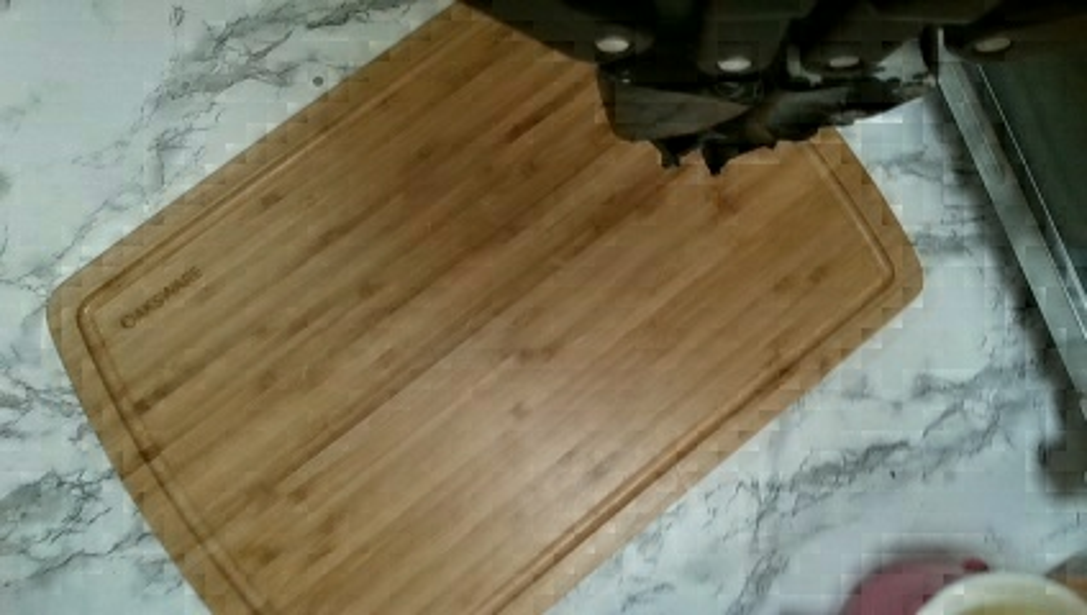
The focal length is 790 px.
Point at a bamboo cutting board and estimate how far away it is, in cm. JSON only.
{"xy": [439, 339], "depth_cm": 42.5}
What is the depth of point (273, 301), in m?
0.427
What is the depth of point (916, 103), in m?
0.475
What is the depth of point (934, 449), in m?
0.444
